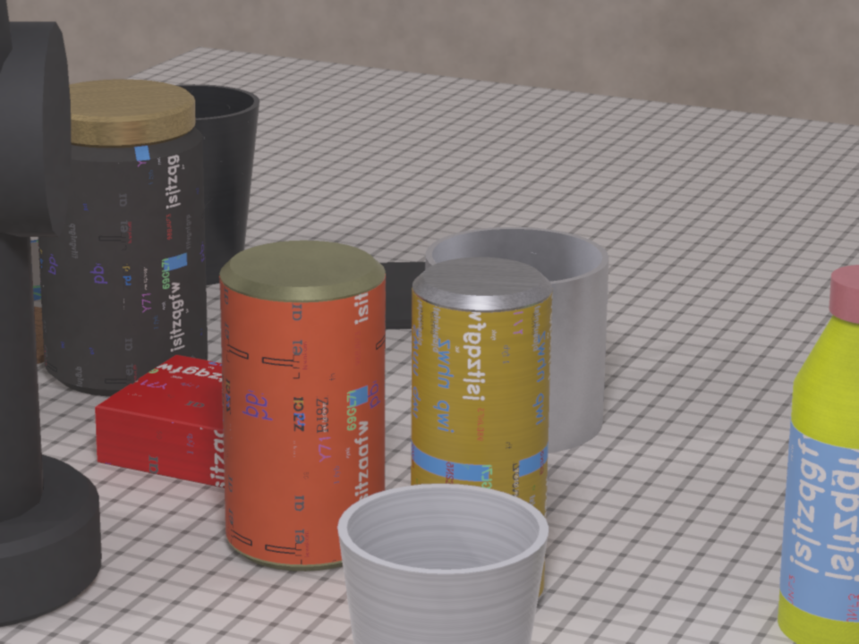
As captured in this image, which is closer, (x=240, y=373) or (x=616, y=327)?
(x=240, y=373)

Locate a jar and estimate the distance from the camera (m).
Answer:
(127, 239), 1.100 m

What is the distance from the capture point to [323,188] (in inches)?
57.33

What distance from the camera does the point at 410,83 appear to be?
1.699 m

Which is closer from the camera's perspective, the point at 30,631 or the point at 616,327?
the point at 30,631

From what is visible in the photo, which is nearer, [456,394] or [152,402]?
[456,394]

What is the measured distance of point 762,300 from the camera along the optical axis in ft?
4.164

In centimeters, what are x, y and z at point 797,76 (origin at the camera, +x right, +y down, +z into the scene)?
(56.4, -37.6, 362.6)

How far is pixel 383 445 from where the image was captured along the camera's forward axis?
0.964 m

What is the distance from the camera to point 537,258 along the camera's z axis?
1.122m

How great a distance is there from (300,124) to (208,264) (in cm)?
33.1

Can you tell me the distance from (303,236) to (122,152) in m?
0.288

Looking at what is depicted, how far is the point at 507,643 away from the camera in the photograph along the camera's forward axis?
780 mm

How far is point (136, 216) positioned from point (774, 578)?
345 millimetres

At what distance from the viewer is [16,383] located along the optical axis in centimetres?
90.6

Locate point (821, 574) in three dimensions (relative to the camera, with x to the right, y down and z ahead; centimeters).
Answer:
(14.7, 9.5, 88.7)

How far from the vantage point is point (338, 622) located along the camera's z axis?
0.917 metres

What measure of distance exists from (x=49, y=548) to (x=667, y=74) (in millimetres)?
2844
